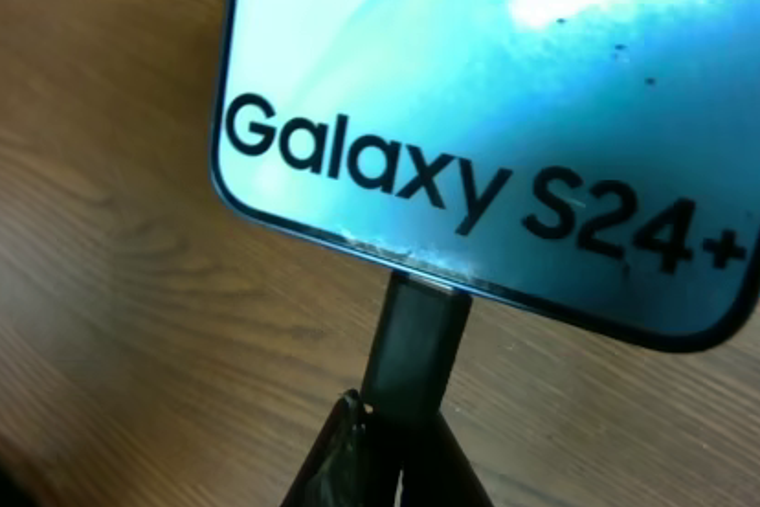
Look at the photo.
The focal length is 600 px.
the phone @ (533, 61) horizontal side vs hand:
right
